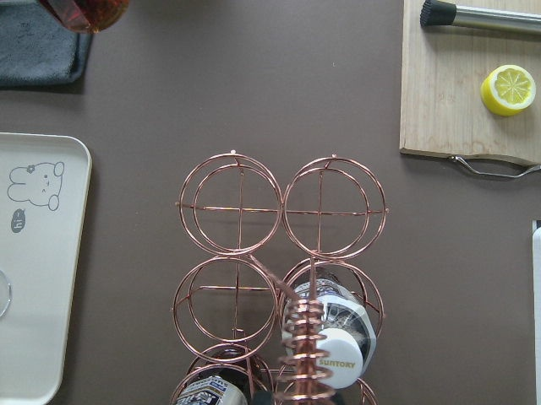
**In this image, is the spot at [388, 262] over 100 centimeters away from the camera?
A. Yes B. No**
B.

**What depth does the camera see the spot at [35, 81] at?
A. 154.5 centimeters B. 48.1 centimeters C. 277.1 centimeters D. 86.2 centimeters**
B.

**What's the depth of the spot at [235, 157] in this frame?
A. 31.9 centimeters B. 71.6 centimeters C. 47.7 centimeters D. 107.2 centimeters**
C.

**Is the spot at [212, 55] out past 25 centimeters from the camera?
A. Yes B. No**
A.

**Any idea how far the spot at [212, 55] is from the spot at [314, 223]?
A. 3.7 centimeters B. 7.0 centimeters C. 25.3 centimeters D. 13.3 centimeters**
C.

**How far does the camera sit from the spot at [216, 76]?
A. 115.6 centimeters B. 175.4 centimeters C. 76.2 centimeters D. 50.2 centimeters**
D.

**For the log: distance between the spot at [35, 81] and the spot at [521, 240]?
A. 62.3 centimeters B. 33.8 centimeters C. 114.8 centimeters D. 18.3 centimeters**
A.

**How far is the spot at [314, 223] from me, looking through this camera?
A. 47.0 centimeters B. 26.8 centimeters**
A.

